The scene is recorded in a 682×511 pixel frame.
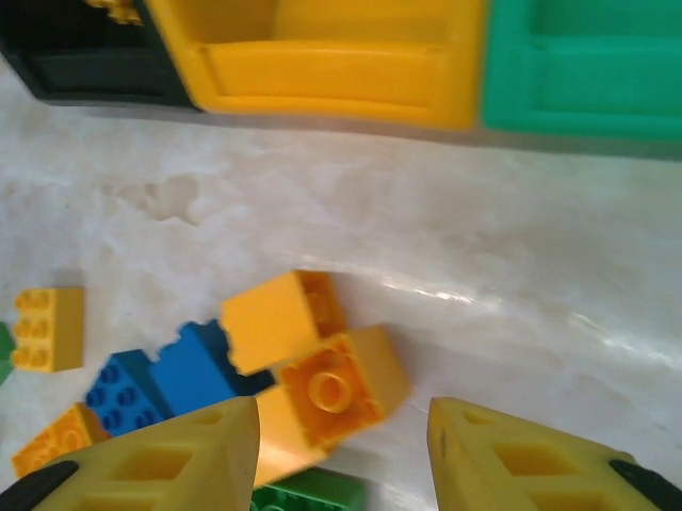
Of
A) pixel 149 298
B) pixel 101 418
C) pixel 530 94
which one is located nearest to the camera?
pixel 530 94

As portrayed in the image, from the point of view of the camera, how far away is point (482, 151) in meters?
0.168

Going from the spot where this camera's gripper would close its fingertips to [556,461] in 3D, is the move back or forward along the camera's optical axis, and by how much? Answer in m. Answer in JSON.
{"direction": "back", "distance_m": 0.026}

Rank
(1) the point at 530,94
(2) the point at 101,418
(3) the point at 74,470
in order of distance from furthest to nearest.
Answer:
(2) the point at 101,418, (1) the point at 530,94, (3) the point at 74,470

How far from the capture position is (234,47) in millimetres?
161

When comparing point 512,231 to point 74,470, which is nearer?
point 74,470

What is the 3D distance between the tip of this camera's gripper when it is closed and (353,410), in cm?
5.5

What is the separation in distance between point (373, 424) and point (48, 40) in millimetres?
258

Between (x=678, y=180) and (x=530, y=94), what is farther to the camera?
(x=678, y=180)

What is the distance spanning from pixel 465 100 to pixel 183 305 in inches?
6.71

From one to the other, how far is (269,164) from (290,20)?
6.9 centimetres

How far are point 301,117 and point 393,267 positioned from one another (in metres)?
0.086

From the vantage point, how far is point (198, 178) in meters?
0.224

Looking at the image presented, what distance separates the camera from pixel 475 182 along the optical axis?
0.169m

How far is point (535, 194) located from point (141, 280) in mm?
206

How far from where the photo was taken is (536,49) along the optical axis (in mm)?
114

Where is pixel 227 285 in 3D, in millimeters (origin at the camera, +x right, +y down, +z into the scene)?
(-58, 13, 213)

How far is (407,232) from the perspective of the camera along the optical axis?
0.585 feet

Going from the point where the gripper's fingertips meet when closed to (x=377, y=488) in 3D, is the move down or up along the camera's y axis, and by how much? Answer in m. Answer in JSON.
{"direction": "down", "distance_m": 0.062}

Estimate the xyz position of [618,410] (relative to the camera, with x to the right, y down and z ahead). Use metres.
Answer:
(0.097, 0.053, 0.145)

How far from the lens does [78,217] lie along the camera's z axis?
0.260 meters

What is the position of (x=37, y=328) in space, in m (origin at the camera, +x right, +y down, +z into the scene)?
(-0.173, 0.039, 0.237)

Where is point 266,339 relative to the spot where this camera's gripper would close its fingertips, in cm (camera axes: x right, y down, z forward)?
(-3.0, -0.4, 7.2)

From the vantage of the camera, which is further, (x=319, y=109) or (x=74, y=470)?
(x=319, y=109)

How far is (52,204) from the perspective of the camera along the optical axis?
27.0 centimetres

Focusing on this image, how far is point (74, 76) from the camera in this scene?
210 millimetres

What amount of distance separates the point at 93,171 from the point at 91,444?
15.8 cm
